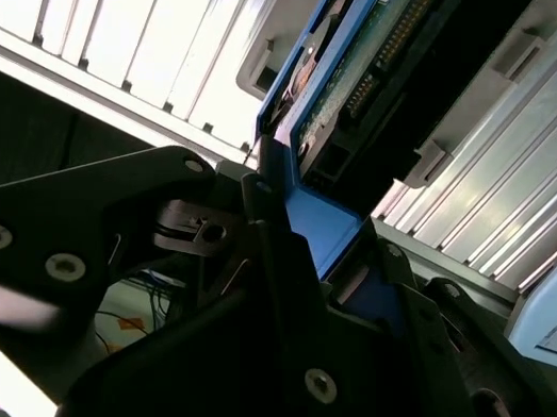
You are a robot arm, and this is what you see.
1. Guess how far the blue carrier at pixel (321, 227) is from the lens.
Measured from the camera, the blue carrier at pixel (321, 227) is 5.2 inches away.
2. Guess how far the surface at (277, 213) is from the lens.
Measured from the camera, the surface at (277, 213) is 4.3 inches away.
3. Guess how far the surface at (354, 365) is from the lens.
Measured from the camera, the surface at (354, 365) is 3.1 inches away.
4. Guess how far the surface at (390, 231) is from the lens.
Measured from the camera, the surface at (390, 231) is 17.6 inches away.
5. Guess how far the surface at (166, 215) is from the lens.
Measured from the camera, the surface at (166, 215) is 4.0 inches away.
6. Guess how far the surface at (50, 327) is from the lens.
Measured from the camera, the surface at (50, 327) is 2.6 inches away.
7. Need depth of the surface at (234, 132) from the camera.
The depth of the surface at (234, 132) is 15.6 inches.
